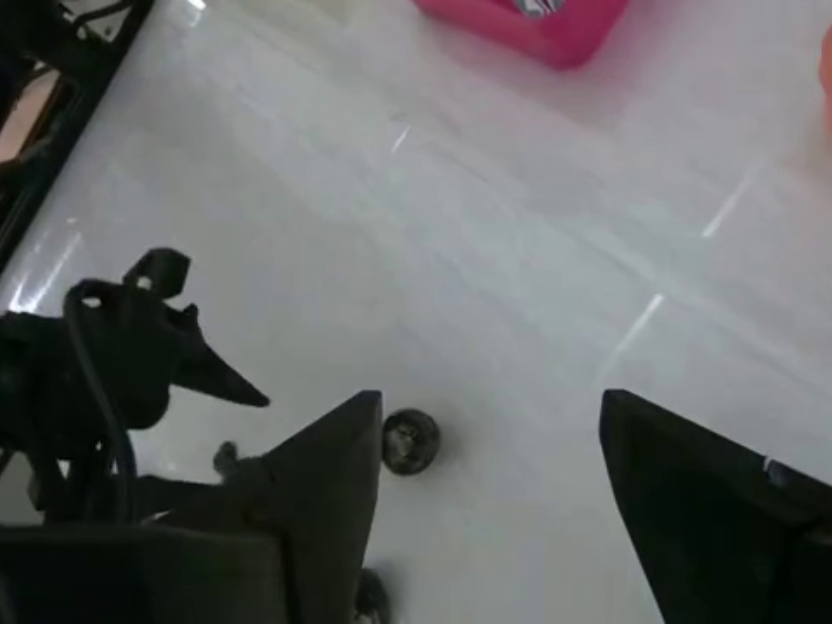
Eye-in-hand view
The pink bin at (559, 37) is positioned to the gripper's right.
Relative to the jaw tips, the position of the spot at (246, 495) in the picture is lower.
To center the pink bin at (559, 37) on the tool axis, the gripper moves 2 in right and 4 in up.
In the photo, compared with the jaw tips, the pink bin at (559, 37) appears higher.
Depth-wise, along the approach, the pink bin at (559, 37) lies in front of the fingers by 11 in.
